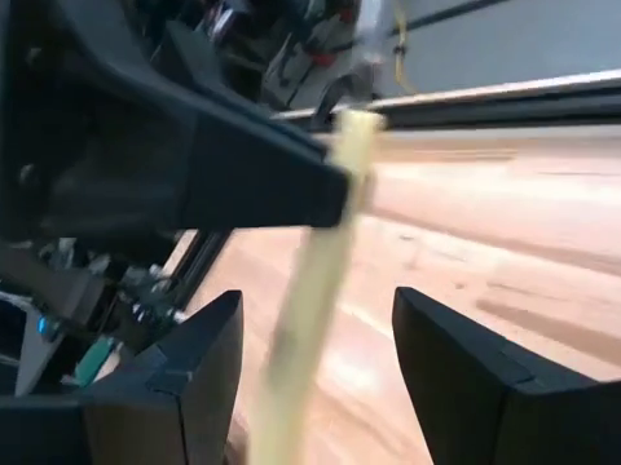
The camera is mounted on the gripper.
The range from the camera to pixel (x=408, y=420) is 27.2 centimeters.
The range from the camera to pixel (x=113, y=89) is 8.7 centimeters.
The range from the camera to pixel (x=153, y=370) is 6.2 centimeters.
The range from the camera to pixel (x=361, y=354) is 32.7 centimeters.
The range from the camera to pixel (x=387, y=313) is 33.0 centimeters.
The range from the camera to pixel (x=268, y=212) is 9.0 centimeters.
